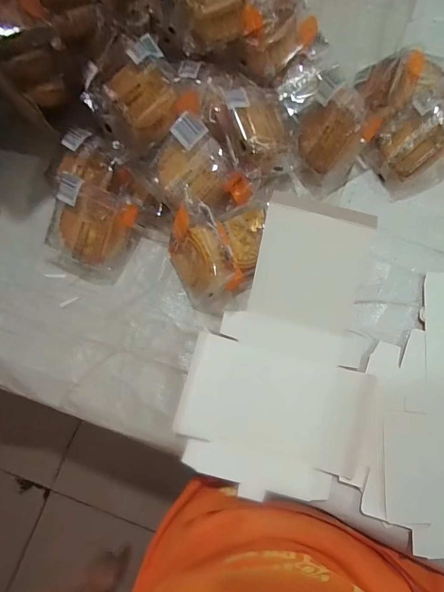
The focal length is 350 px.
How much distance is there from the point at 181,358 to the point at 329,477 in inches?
9.29

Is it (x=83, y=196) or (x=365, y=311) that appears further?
(x=83, y=196)

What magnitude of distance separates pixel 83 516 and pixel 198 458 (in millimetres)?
850

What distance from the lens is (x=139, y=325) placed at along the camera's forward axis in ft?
1.558

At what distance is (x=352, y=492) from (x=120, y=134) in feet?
1.618

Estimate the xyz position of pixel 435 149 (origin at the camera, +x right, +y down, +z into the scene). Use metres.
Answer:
(0.260, -0.169, 0.434)

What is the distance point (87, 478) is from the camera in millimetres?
1003

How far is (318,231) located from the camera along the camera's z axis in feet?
1.407

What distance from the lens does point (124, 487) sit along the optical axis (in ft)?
3.160

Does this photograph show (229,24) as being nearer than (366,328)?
No

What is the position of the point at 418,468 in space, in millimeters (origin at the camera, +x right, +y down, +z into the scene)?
(234, 204, 348)

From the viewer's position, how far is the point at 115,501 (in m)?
0.966

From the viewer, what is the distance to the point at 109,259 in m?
0.489

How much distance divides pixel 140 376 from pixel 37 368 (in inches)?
5.14

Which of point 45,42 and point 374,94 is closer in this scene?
point 374,94

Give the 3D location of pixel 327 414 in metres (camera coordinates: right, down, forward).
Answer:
(0.131, 0.148, 0.396)

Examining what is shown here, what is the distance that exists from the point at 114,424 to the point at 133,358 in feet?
0.284

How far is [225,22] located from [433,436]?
526 mm

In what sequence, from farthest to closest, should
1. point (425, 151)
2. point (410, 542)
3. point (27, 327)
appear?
point (27, 327)
point (425, 151)
point (410, 542)

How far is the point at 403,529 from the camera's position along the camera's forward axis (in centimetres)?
32.5

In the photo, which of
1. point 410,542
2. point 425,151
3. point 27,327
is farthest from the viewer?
point 27,327

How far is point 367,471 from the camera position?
358 millimetres

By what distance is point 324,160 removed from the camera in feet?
1.503
